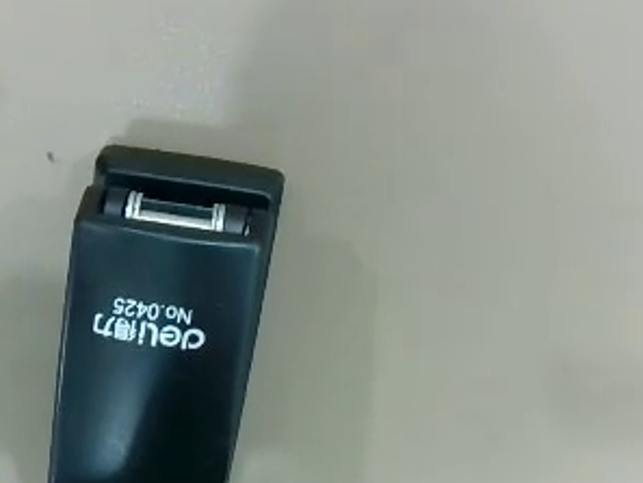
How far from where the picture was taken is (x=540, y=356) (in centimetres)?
15.2

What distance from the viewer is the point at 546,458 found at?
0.532ft

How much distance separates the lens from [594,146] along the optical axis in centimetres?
13.6

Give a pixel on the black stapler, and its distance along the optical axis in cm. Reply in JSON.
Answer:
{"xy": [154, 481], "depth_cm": 11.0}

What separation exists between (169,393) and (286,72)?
56 mm

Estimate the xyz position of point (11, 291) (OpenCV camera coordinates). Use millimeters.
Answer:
(-59, 9, 143)

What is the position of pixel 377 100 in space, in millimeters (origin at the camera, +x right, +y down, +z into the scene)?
(10, -24, 132)

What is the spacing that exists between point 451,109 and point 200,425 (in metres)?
0.067

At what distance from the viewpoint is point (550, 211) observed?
0.140 m

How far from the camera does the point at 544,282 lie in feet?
0.478

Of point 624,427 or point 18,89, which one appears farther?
point 624,427

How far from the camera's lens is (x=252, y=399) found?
154 millimetres

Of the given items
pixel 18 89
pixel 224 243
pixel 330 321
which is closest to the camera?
pixel 224 243

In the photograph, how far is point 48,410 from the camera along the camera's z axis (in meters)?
0.153

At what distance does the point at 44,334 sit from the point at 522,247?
93 millimetres

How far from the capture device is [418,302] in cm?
14.6

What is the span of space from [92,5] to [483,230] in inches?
3.09

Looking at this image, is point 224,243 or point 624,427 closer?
point 224,243
